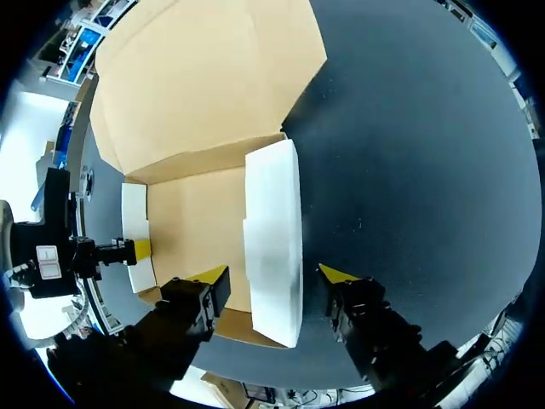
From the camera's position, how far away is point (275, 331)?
0.100 metres

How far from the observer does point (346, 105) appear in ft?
0.418

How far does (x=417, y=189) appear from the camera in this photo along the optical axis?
110mm

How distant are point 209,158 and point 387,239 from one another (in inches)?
6.18

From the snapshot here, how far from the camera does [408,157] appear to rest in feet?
0.368

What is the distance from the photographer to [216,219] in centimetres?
16.2

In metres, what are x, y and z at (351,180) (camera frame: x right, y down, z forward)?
(0.058, -0.019, 0.128)

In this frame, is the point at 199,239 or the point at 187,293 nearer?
the point at 187,293

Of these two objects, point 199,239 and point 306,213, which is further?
point 199,239

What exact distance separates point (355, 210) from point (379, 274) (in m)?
0.058

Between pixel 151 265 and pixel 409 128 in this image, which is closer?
pixel 409 128

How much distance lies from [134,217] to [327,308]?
0.734ft

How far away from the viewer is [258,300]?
10.7cm

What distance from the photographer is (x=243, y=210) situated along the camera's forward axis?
6.04 inches

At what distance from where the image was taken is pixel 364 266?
0.123m

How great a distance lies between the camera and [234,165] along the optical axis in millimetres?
153

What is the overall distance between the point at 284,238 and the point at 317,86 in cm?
13.5

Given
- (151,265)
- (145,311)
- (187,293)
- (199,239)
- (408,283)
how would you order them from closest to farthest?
1. (187,293)
2. (408,283)
3. (199,239)
4. (151,265)
5. (145,311)

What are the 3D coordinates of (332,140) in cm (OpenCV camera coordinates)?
(4.6, -5.2, 13.2)

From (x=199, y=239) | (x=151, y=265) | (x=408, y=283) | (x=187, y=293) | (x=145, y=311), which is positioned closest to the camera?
(x=187, y=293)

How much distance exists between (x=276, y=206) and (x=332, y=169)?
60 mm

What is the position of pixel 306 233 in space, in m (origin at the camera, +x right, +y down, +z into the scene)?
(0.024, 0.022, 0.138)

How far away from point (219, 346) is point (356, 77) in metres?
0.332
